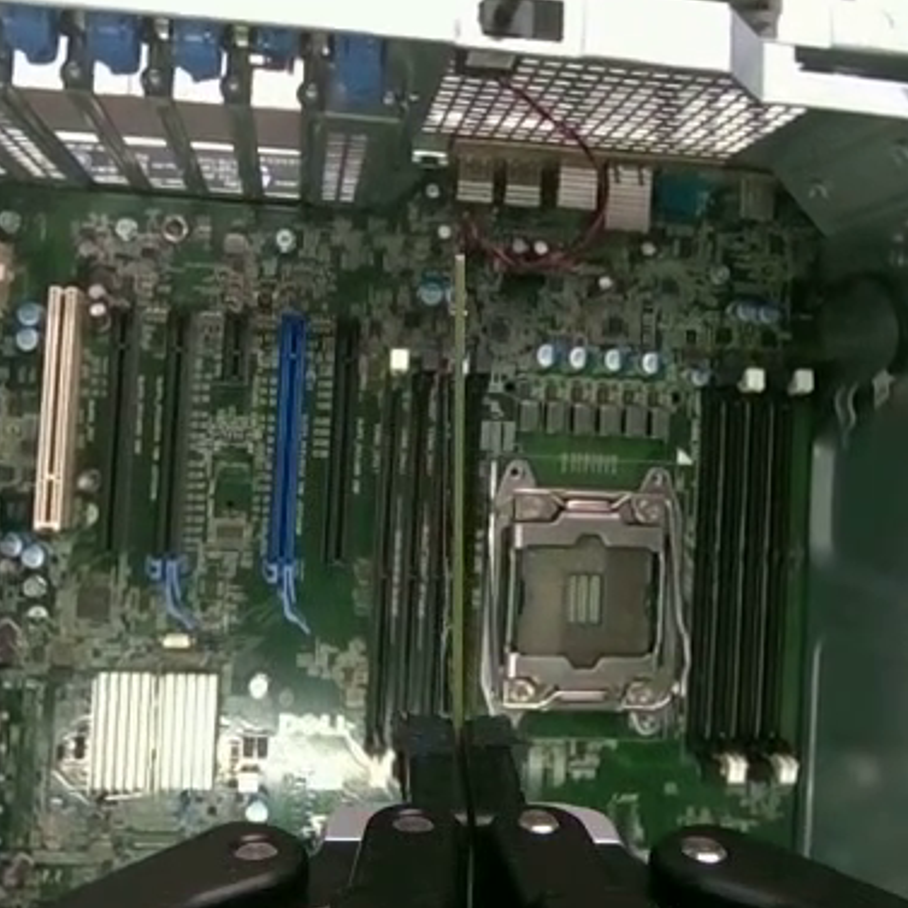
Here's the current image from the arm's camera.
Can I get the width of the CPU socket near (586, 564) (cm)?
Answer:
About 7.6 centimeters.
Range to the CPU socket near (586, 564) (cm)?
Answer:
About 35.9 centimeters.
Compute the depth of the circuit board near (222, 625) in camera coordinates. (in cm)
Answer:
About 34.5 centimeters.
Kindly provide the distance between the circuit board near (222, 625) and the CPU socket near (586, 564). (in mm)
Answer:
About 137 millimeters.
